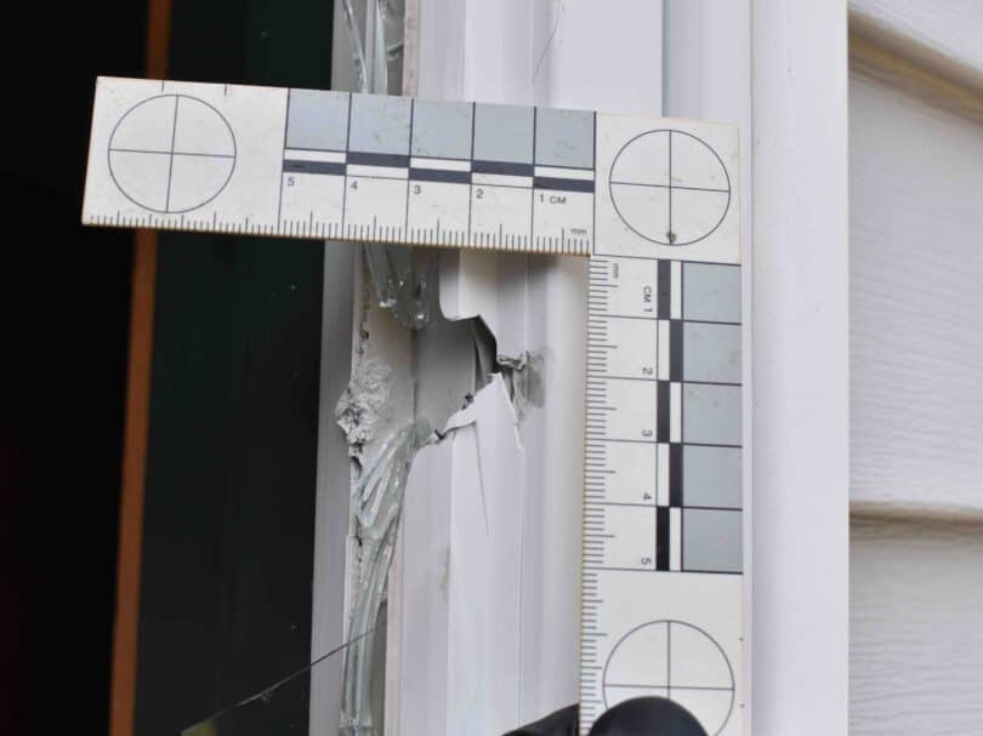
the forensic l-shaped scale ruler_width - 88 mm
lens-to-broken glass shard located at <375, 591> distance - 261 mm
